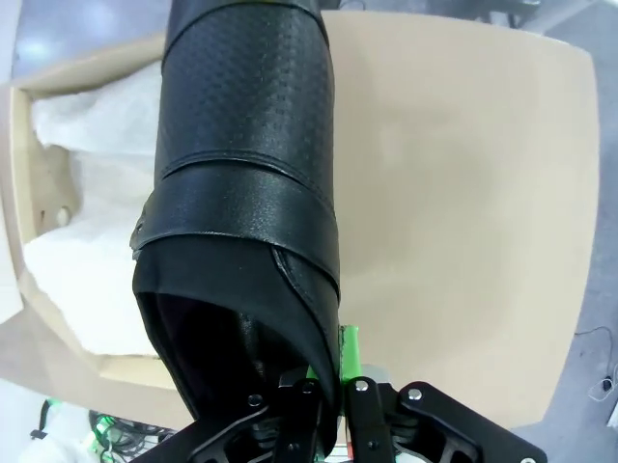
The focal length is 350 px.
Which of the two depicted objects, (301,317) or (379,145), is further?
(379,145)

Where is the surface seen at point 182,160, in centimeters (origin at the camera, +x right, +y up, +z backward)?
(-3.7, 2.4, -9.8)

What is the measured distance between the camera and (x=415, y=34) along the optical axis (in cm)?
34.1

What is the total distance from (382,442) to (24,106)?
0.451m

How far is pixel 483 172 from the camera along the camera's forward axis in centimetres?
37.3

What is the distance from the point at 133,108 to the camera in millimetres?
288

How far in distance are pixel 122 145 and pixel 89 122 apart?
0.158 ft

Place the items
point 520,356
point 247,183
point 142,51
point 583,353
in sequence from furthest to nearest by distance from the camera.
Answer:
point 583,353 > point 520,356 > point 142,51 > point 247,183

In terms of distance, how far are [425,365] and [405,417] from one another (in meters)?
0.390

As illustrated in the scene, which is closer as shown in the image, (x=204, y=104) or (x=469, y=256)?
(x=204, y=104)

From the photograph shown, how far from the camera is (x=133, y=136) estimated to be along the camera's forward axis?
297 mm

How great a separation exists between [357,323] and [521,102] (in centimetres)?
34.8

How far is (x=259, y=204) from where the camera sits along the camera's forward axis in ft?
0.303

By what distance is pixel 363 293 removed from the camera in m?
0.419

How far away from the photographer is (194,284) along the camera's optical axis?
8.4cm

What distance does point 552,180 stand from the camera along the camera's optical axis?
36.6 cm

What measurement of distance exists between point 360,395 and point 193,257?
0.203 feet

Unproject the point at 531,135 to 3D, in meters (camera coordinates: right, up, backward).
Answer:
(0.276, 0.130, -0.356)

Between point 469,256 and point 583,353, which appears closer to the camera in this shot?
point 469,256

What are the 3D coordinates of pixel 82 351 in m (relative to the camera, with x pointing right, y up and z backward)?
(-0.325, -0.160, -0.414)

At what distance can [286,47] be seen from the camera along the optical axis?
10.5 centimetres

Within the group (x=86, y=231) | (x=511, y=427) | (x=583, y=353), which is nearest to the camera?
(x=86, y=231)

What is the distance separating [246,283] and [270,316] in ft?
0.036
